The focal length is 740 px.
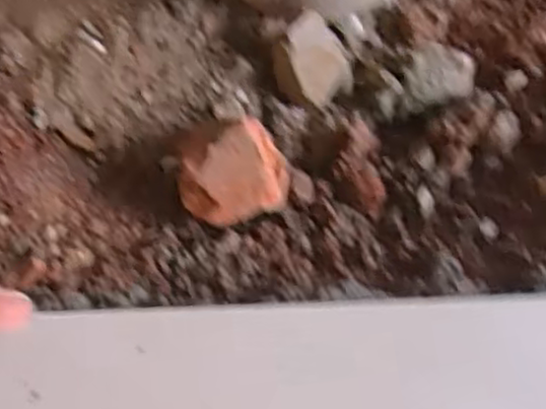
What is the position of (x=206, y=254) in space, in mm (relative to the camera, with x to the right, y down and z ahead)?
(-49, 36, 535)

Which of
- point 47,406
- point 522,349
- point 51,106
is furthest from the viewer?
point 51,106

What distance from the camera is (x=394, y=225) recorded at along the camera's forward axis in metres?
0.583

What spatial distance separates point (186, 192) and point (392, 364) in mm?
204

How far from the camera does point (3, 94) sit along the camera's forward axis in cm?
59.6

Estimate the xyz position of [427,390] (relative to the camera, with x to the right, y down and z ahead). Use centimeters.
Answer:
(8.9, 10.7, 42.8)

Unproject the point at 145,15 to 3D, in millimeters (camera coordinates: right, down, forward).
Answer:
(-106, -157, 608)

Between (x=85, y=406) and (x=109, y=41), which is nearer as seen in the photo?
(x=85, y=406)

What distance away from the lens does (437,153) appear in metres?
0.600

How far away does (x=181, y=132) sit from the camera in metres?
0.582

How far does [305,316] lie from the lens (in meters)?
0.434

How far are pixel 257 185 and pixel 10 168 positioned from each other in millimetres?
195

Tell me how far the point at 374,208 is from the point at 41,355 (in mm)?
291

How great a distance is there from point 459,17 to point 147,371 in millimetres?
433

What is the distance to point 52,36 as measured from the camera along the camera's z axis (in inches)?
24.09

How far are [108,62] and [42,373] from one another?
290 mm

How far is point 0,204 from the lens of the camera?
545 mm

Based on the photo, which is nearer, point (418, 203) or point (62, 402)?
point (62, 402)

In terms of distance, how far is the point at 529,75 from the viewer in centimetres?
63.5

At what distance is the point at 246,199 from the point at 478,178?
0.637ft

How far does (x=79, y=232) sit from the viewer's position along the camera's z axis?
54.6 cm

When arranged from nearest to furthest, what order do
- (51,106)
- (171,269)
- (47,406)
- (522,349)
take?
(47,406) < (522,349) < (171,269) < (51,106)

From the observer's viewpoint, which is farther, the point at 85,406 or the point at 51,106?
the point at 51,106
